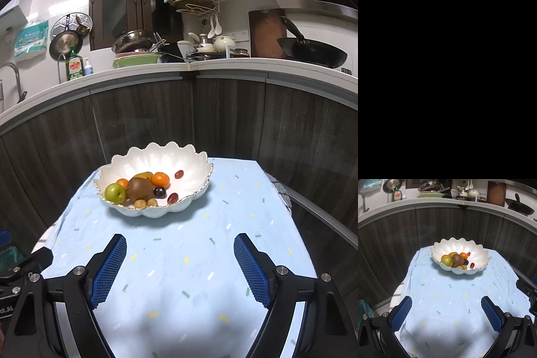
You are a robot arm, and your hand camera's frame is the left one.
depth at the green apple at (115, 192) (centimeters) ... 33
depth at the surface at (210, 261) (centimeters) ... 25
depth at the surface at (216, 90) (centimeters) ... 58
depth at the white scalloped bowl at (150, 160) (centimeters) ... 50
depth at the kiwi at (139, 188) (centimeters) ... 35
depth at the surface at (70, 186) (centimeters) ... 60
